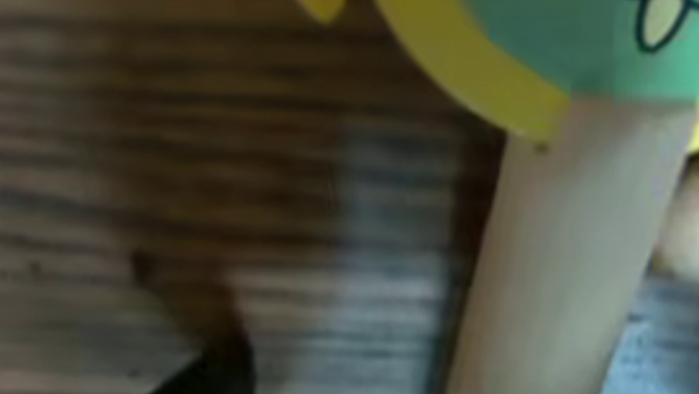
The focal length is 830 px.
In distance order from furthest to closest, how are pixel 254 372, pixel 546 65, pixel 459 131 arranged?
pixel 254 372, pixel 459 131, pixel 546 65

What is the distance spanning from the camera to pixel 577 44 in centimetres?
5.8

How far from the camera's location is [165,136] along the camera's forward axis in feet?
0.29

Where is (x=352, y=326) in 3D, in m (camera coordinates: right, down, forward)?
(0.001, 0.014, 0.098)

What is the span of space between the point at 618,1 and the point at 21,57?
60 mm

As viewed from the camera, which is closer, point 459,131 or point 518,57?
point 518,57

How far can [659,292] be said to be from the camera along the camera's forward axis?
0.289 ft

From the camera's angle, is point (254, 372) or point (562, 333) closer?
point (562, 333)

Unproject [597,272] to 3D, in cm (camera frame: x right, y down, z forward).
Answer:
(2.1, 0.7, 7.0)

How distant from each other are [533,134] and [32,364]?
0.07 meters

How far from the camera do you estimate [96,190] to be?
9.5 centimetres

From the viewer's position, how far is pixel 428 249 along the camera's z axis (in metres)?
0.09

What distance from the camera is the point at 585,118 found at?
6.2 centimetres

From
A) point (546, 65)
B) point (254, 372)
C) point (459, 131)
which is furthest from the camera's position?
point (254, 372)

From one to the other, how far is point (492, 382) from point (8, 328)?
5.9 centimetres

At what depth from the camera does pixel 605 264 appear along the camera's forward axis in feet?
0.23

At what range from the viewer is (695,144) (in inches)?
2.47

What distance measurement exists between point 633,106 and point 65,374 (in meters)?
0.08

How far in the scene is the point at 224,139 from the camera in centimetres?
8.8

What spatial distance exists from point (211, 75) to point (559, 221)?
0.04 meters

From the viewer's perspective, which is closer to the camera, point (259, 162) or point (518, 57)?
point (518, 57)

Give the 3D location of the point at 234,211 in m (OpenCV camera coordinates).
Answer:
(-0.012, 0.001, 0.093)

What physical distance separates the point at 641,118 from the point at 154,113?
1.96 inches
